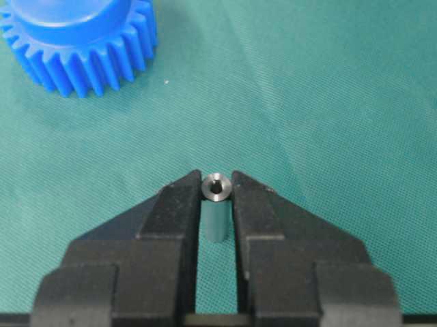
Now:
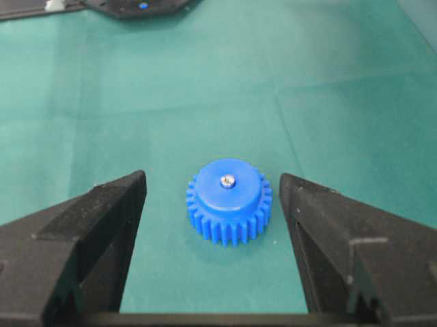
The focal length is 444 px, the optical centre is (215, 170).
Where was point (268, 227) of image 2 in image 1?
[155, 61]
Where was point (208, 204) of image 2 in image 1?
[29, 20]
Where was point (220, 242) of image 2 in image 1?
[73, 92]
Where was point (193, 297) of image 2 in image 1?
[29, 186]
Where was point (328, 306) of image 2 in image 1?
on the gripper
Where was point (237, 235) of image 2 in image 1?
[99, 75]
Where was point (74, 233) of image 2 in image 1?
on the gripper
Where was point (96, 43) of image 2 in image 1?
out of view
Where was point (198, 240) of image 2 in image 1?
[37, 94]
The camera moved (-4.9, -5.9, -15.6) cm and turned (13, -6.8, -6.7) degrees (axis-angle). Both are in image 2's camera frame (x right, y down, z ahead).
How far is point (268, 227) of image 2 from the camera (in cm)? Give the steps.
Same point in image 1: (155, 61)
Lens distortion: small
With the camera's turn undone = (155, 61) rotated by (-13, 6.8, 6.7) degrees = (216, 161)
Parallax in y = 161 - 227 = -66 px
Pixels from centre = 161 - 170 = -9 px
Depth = (focal length * move down - pixels from centre * move ahead) / parallax = (444 * (-5.9) - (-9) * (-15.6)) / (-66) = (-2619.6 - 140.4) / (-66) = -2760 / (-66) = 41.8 cm
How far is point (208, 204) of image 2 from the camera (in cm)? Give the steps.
Same point in image 1: (29, 20)
Lens distortion: small
With the camera's turn undone = (29, 20) rotated by (-13, 6.8, 6.7) degrees = (107, 114)
Parallax in x = 107 - 208 = -101 px
Pixels from centre = 107 - 215 = -108 px
Depth = (focal length * move right - pixels from centre * move ahead) / parallax = (444 * (-4.9) - (-108) * (-15.6)) / (-101) = (-2175.6 - 1684.8) / (-101) = -3860.4 / (-101) = 38.2 cm
